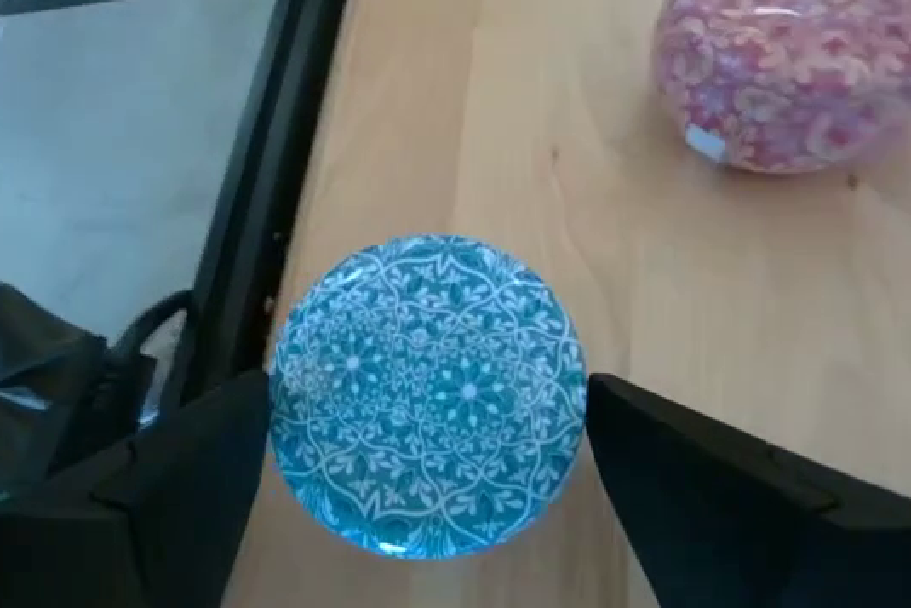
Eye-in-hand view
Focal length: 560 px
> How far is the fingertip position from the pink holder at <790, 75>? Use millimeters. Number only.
93
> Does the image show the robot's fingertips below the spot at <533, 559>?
no
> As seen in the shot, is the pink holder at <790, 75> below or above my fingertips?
above
